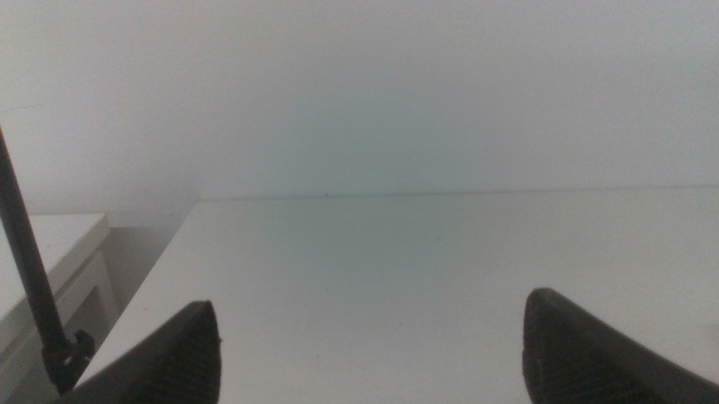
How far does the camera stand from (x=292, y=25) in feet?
1.87

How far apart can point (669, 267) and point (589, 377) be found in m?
0.47

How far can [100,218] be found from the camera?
0.63 m

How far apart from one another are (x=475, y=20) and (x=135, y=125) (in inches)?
16.51

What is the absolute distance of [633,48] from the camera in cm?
57.6

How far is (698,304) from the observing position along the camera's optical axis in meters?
0.43

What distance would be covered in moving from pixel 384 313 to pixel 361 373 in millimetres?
72

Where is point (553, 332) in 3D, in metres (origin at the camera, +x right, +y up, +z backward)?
(0.039, -0.026, -0.103)

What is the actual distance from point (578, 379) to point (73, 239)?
60.5cm

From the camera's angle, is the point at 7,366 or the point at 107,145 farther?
the point at 107,145

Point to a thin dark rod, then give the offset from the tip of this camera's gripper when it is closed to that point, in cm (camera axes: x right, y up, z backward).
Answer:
[29, 279], offset (-28.7, -3.6, -32.1)

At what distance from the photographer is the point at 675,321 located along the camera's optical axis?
0.41m

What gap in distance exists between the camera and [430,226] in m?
0.58

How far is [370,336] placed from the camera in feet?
1.36

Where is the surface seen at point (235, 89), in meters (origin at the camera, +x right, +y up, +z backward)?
(-0.145, 0.133, -0.601)

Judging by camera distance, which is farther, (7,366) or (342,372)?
(7,366)

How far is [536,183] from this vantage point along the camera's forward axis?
0.65m
